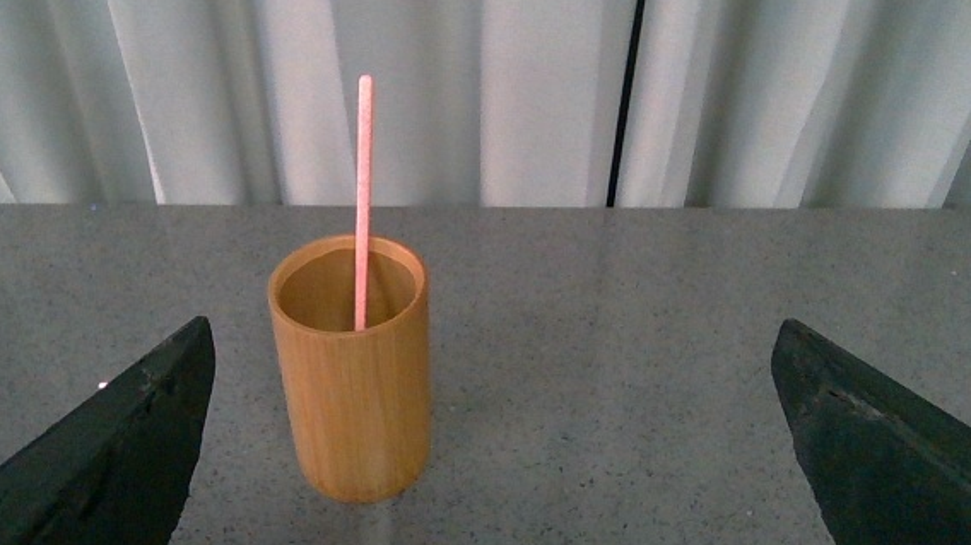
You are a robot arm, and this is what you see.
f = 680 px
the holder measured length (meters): 0.147
